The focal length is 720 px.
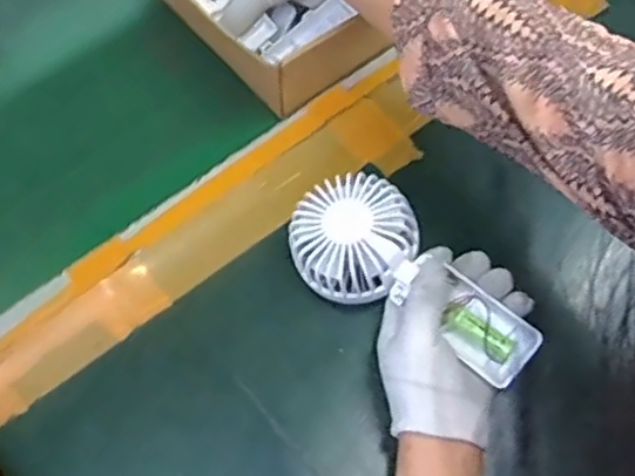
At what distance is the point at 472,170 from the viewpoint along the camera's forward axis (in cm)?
56.8

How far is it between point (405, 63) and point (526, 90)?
10.2cm

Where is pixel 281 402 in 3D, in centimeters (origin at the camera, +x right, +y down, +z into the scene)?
(-2.4, 11.0, 47.8)

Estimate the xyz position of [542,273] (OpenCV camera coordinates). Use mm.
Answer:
(170, 27, 543)

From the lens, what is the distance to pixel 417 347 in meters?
0.44

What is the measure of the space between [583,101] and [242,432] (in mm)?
291

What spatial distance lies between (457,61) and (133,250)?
0.26 meters

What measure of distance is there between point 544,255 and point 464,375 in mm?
149

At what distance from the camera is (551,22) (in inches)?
15.81

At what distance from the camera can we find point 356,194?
494 millimetres

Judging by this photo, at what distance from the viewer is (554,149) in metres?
0.40

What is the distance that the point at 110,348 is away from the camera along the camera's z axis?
1.624 feet

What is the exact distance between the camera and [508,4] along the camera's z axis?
16.43 inches

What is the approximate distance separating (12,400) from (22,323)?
0.178 ft

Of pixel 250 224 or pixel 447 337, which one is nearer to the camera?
pixel 447 337

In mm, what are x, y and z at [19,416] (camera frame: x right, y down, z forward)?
(-197, 118, 471)

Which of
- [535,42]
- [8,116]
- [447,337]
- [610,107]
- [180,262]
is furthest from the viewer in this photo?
[8,116]

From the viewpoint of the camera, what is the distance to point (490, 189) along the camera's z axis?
0.56 meters

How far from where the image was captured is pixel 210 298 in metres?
0.51

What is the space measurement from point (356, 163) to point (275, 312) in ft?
0.45

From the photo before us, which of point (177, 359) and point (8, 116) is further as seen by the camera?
point (8, 116)

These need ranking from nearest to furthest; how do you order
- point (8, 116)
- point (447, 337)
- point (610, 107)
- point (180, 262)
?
1. point (610, 107)
2. point (447, 337)
3. point (180, 262)
4. point (8, 116)
